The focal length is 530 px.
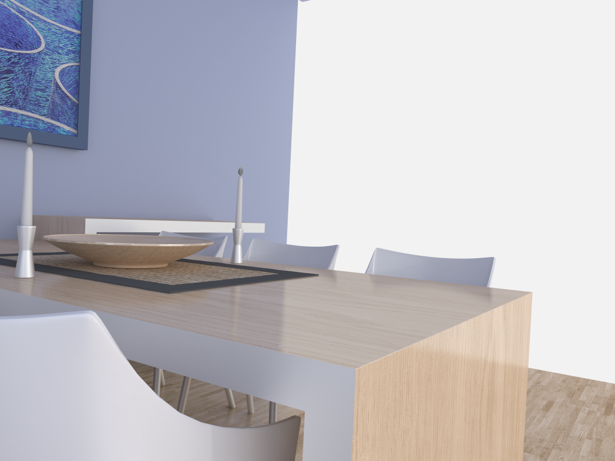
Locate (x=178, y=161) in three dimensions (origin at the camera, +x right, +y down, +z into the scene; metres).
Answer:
(-0.83, -0.45, 3.44)

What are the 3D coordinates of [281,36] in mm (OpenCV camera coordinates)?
(-205, -1558, 4271)

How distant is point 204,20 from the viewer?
3.56m

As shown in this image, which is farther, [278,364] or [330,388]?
[278,364]

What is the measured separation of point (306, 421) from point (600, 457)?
6.43ft

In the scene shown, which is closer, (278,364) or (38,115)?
(278,364)

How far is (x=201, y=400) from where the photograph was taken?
2.53 meters

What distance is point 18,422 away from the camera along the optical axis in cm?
55

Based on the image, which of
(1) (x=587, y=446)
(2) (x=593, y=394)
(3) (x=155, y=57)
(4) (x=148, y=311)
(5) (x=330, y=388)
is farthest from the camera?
(3) (x=155, y=57)

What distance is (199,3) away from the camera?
3515mm

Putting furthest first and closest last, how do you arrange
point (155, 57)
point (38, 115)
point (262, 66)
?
point (262, 66) > point (155, 57) > point (38, 115)

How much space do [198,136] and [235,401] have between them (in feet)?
5.99

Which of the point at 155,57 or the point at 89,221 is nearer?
the point at 89,221

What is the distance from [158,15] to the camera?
3.25 metres

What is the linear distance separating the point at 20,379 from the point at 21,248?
32.5 inches

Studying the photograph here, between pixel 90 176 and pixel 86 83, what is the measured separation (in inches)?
19.4

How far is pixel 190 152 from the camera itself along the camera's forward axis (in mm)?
3524

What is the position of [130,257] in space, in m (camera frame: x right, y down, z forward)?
(-0.49, 0.07, 1.46)

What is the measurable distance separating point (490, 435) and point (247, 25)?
3488mm

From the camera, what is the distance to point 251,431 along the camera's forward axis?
727mm

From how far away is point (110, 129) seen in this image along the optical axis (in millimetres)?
3014

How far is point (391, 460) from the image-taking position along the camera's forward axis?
2.38ft

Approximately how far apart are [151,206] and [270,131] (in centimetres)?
131
